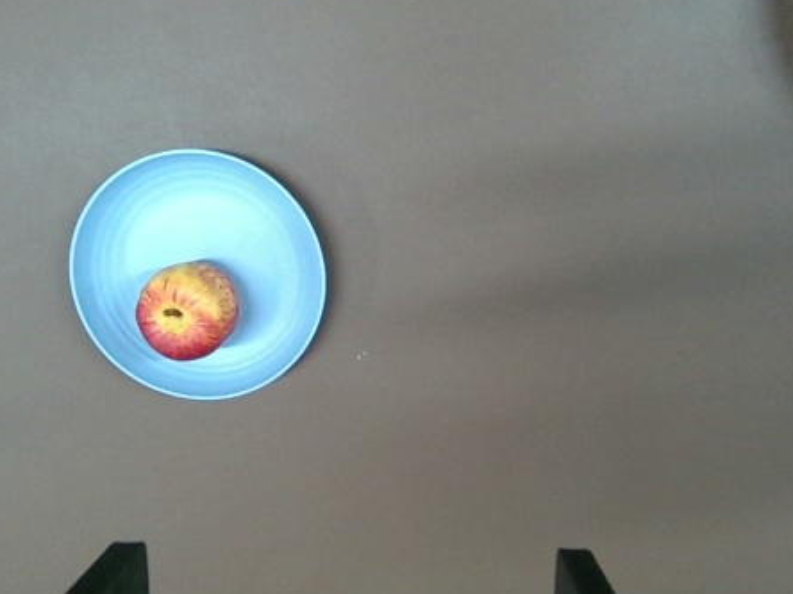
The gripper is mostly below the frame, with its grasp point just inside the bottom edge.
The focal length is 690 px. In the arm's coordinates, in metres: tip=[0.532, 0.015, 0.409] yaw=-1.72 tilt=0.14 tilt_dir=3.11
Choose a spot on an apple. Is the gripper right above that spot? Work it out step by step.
Apple: pixel (186, 305)
Spot straight below the gripper: (374, 287)
Error right in the image ~ -0.137 m
Error up in the image ~ 0.002 m
Image right, in the arm's axes = (cos(yaw), sin(yaw)) = (cos(-1.72), sin(-1.72)) = (-0.149, -0.989)
Image up, in the arm's axes = (-sin(yaw), cos(yaw)) = (0.989, -0.149)
Move = error right * image right + error up * image up = -0.137 * (-0.149, -0.989) + 0.002 * (0.989, -0.149) = (0.022, 0.135) m
Target = tip + move = (0.532, 0.015) + (0.022, 0.135) = (0.554, 0.150) m
Length of the move = sqrt(0.022**2 + 0.135**2) = 0.137 m
Lined up (within 0.02 m)? 0.137 >= 0.02, so no
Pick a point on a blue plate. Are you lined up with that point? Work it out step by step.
Blue plate: pixel (179, 204)
Spot straight below the gripper: (374, 287)
Error right in the image ~ -0.151 m
Error up in the image ~ 0.072 m
Image right, in the arm's axes = (cos(yaw), sin(yaw)) = (cos(-1.72), sin(-1.72)) = (-0.149, -0.989)
Image up, in the arm's axes = (-sin(yaw), cos(yaw)) = (0.989, -0.149)
Move = error right * image right + error up * image up = -0.151 * (-0.149, -0.989) + 0.072 * (0.989, -0.149) = (0.094, 0.139) m
Target = tip + move = (0.532, 0.015) + (0.094, 0.139) = (0.626, 0.154) m
Length of the move = sqrt(0.094**2 + 0.139**2) = 0.168 m
Lined up (within 0.02 m)? 0.168 >= 0.02, so no
